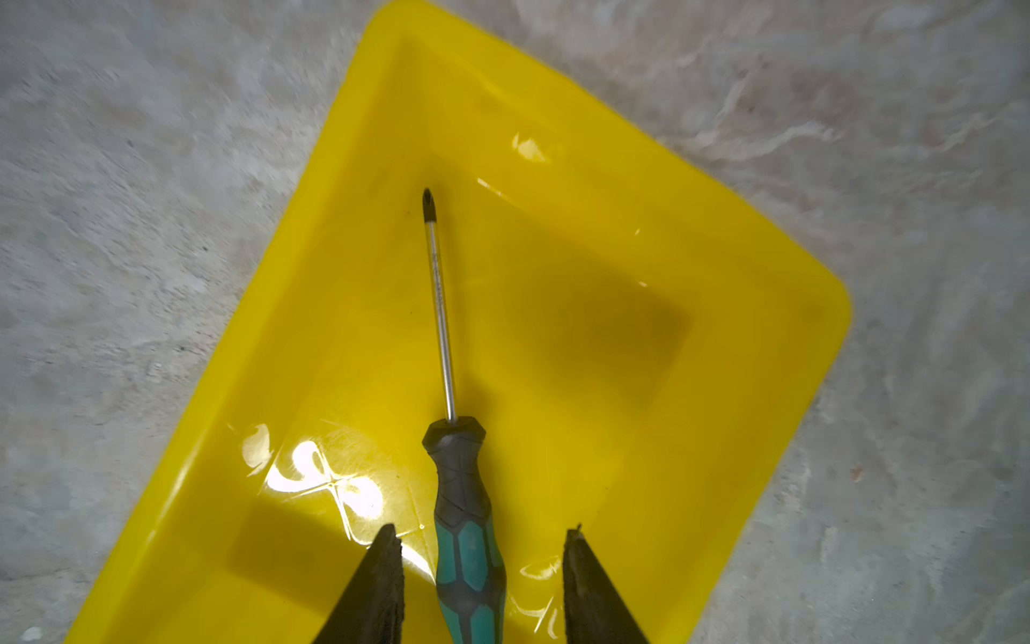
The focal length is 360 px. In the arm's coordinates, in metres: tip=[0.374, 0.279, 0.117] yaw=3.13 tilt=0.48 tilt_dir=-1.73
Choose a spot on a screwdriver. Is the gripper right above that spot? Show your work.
Screwdriver: at (470, 566)
Spot straight below the gripper: (483, 462)
Gap right in the image ≈ -0.006 m
Gap up in the image ≈ -0.035 m
Image right, in the arm's axes = (cos(yaw), sin(yaw)) = (cos(3.13), sin(3.13)) = (-1.000, 0.012)
Image up, in the arm's axes = (-sin(yaw), cos(yaw)) = (-0.012, -1.000)
Move = gap right * image right + gap up * image up = -0.006 * (-1.000, 0.012) + (-0.035) * (-0.012, -1.000) = (0.006, 0.035) m
Target = tip + move = (0.374, 0.279) + (0.006, 0.035) = (0.380, 0.314) m
Distance to move = sqrt(0.006^2 + 0.035^2) = 0.036 m
Lined up (within 0.02 m)? 0.036 >= 0.02, so no
